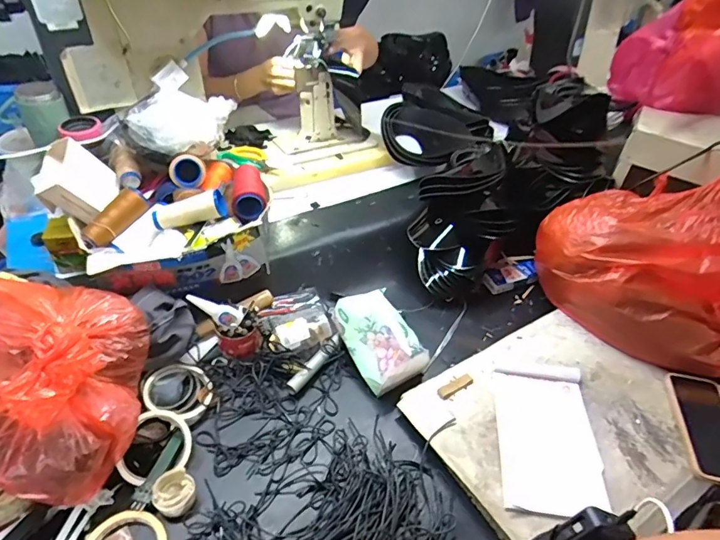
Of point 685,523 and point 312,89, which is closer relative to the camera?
point 685,523

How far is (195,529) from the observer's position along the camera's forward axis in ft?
1.894

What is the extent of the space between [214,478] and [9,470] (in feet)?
0.740

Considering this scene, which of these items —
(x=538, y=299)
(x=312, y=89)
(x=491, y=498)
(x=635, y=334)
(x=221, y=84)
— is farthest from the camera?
(x=221, y=84)

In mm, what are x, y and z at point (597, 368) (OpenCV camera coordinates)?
(374, 154, 751)

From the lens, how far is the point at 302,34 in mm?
969

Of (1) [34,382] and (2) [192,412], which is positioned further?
(2) [192,412]

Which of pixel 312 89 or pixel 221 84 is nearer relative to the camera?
pixel 312 89

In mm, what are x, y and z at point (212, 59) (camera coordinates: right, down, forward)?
(-378, -540, 1225)

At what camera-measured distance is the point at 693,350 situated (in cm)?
70.2

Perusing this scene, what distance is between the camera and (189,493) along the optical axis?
23.23 inches

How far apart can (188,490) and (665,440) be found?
2.112 feet

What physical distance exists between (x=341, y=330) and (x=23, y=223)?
2.068ft

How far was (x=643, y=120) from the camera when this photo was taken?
0.840 meters

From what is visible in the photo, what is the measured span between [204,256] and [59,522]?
1.208 feet

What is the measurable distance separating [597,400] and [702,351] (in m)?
0.165

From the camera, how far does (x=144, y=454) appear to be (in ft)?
2.082

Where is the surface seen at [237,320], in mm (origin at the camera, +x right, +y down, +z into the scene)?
(-184, 76, 717)

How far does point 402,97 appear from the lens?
1.219 m

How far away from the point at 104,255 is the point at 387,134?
25.32 inches

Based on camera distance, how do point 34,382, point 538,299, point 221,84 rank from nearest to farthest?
point 34,382
point 538,299
point 221,84

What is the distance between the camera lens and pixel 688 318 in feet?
2.314

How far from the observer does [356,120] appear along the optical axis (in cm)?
106.7
